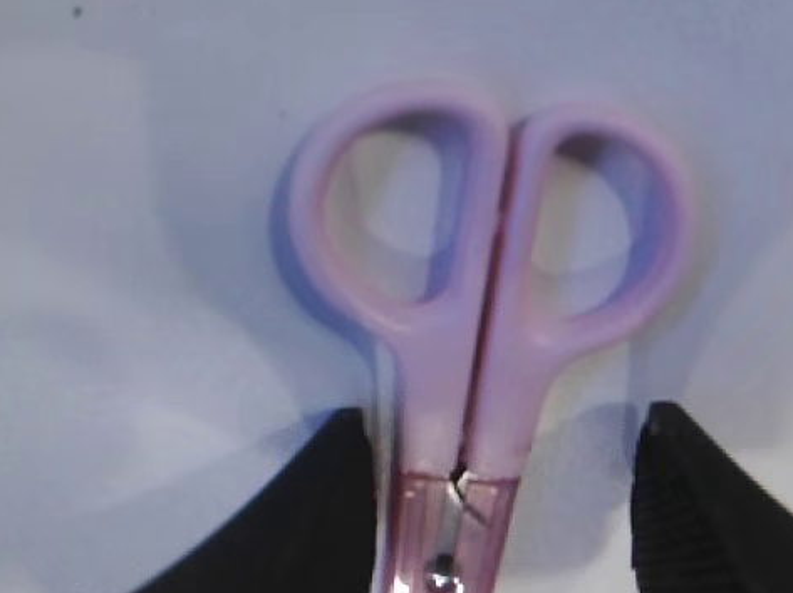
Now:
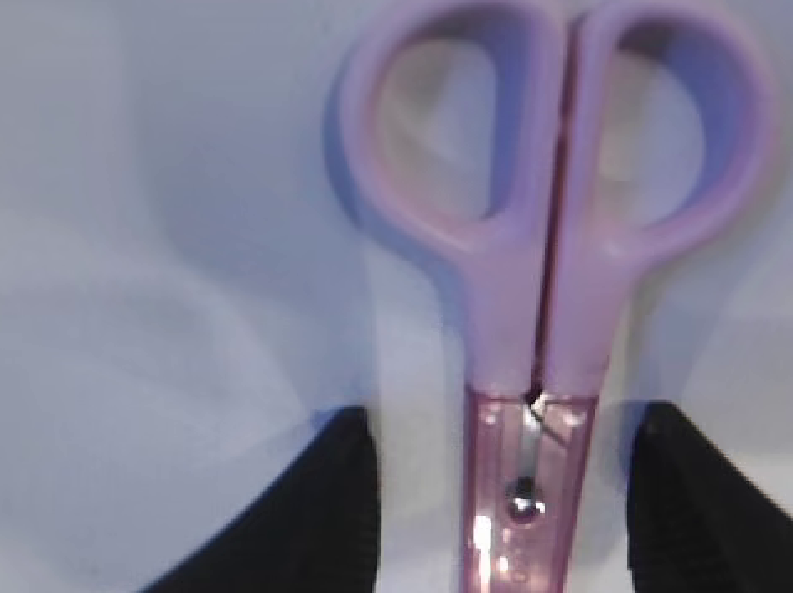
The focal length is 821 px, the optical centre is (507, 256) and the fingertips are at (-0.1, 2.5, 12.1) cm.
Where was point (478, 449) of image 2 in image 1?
[401, 524]
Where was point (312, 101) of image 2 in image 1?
[262, 188]
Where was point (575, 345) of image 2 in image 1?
[501, 428]
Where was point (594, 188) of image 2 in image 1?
[525, 281]
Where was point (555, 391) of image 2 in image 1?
[478, 470]
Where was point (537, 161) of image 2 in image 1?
[473, 255]
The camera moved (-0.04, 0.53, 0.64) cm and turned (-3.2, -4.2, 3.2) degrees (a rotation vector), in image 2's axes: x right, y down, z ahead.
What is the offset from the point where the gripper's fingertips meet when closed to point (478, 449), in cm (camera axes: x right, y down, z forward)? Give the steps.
Same point in image 1: (401, 524)
Lens distortion: small
Without the rotation = (401, 524) rotated by (3.2, 4.2, -3.2) degrees = (476, 476)
Disparity in y = 476 - 449 = 27 px
Pixels from centre = 476 - 256 = 220 px
Depth = (focal length * move down - pixels from centre * move ahead) / disparity = (821 * 0.53 - 220 * 0.64) / 27 = (435.13 - 140.8) / 27 = 294.33 / 27 = 10.9 cm
Right of the camera = (x - centre x) * depth / focal length = (478 - 507) * 10.9 / 821 = -0.4 cm
Down from the camera = (y - centre y) * depth / focal length = (449 - 256) * 10.9 / 821 = 2.6 cm
Offset = (right, down, depth) - fingertips = (-0.4, 2.6, 10.9) - (-0.1, 2.5, 12.1) = (-0.3, 0.1, -1.2) cm
Would closing now pinch that exact spot? yes
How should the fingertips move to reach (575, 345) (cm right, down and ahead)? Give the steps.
Same point in image 1: (501, 428)
Lens distortion: small
Without the rotation = (501, 428) rotated by (3.2, 4.2, -3.2) degrees = (569, 379)
Disparity in y = 379 - 345 = 34 px
Pixels from centre = 379 - 256 = 123 px
Depth = (focal length * move down - pixels from centre * move ahead) / disparity = (821 * 0.53 - 123 * 0.64) / 34 = (435.13 - 78.72) / 34 = 356.41 / 34 = 10.5 cm
Right of the camera = (x - centre x) * depth / focal length = (575 - 507) * 10.5 / 821 = 0.9 cm
Down from the camera = (y - centre y) * depth / focal length = (345 - 256) * 10.5 / 821 = 1.1 cm
Offset = (right, down, depth) - fingertips = (0.9, 1.1, 10.5) - (-0.1, 2.5, 12.1) = (1.0, -1.4, -1.6) cm
Would closing now pinch that exact spot? no
